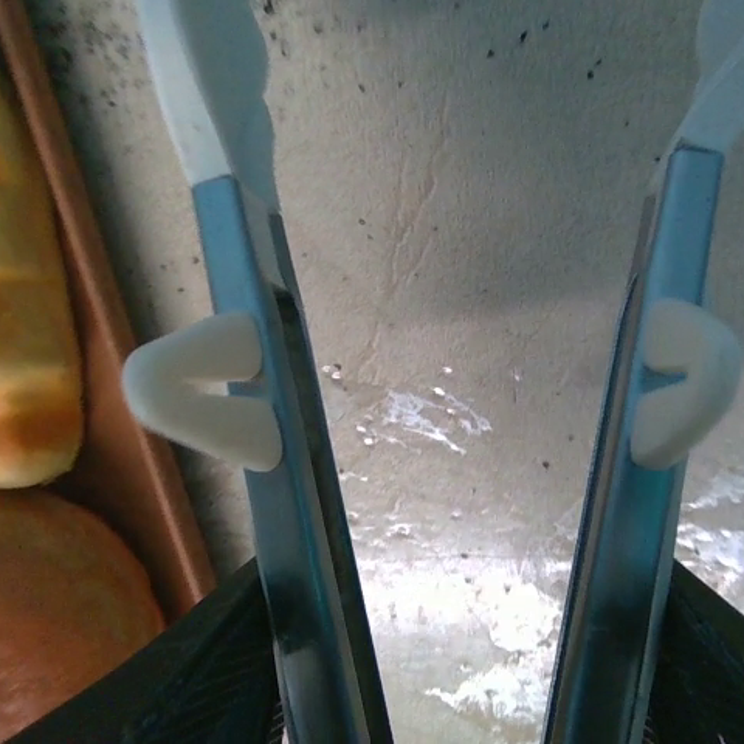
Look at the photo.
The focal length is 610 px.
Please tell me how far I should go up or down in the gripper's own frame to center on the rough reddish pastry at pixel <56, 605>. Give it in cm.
down: 3.8 cm
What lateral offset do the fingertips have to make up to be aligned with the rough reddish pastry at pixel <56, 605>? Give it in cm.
left: 9.2 cm
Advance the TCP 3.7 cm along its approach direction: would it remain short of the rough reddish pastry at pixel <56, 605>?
no
